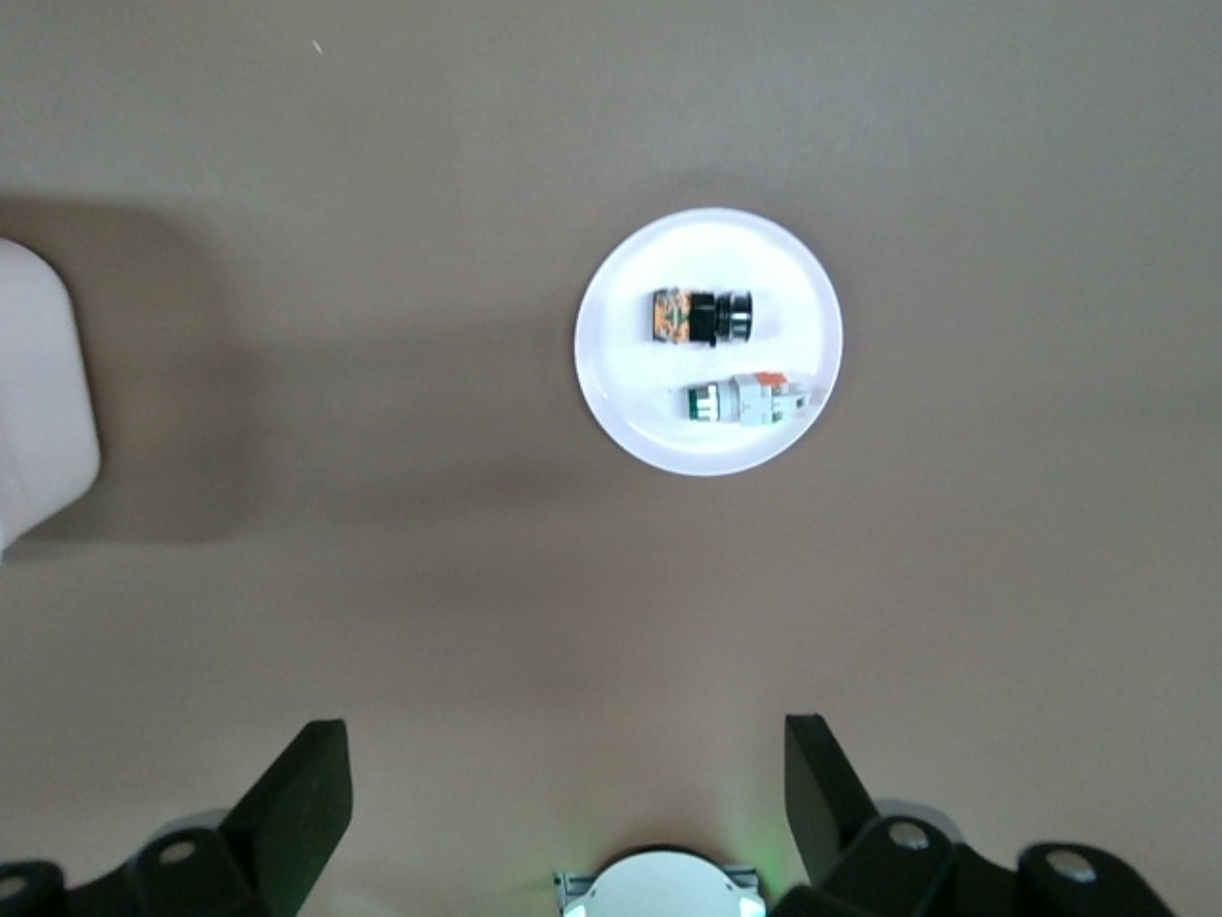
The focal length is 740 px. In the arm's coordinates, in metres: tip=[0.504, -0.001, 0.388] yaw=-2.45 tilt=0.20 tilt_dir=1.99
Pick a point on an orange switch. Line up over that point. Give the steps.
Orange switch: at (701, 318)
Going straight down, the gripper lands at: (623, 382)
Offset right in the picture ≈ 0.053 m
Offset up in the picture ≈ 0.048 m
Picture right, in the arm's axes = (cos(yaw), sin(yaw)) = (cos(-2.45), sin(-2.45)) = (-0.770, -0.638)
Picture up, in the arm's axes = (-sin(yaw), cos(yaw)) = (0.638, -0.770)
Move = offset right · picture right + offset up · picture up = 0.053 · (-0.770, -0.638) + 0.048 · (0.638, -0.770) = (-0.010, -0.071) m
Goal = tip + move = (0.504, -0.001) + (-0.010, -0.071) = (0.494, -0.072) m
Distance to move = √((-0.010)² + (-0.071)²) = 0.072 m
Lined up before the move (within 0.02 m)? 0.072 ≥ 0.02, so no
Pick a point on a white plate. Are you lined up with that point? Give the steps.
White plate: at (631, 411)
Going straight down, the gripper lands at: (623, 382)
Offset right in the picture ≈ 0.006 m
Offset up in the picture ≈ -0.021 m
Picture right, in the arm's axes = (cos(yaw), sin(yaw)) = (cos(-2.45), sin(-2.45)) = (-0.770, -0.638)
Picture up, in the arm's axes = (-sin(yaw), cos(yaw)) = (0.638, -0.770)
Move = offset right · picture right + offset up · picture up = 0.006 · (-0.770, -0.638) + (-0.021) · (0.638, -0.770) = (-0.018, 0.012) m
Goal = tip + move = (0.504, -0.001) + (-0.018, 0.012) = (0.486, 0.011) m
Distance to move = √((-0.018)² + 0.012²) = 0.022 m
Lined up (within 0.02 m)? 0.022 ≥ 0.02, so no
